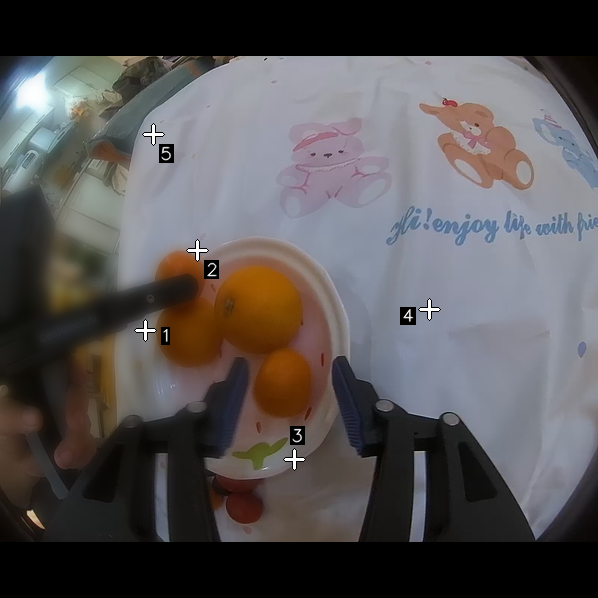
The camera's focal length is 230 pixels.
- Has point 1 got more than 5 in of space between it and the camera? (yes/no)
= Yes.
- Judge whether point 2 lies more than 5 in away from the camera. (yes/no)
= Yes.
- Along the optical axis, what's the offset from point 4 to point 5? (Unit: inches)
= 6.7
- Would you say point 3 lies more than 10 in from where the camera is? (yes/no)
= No.
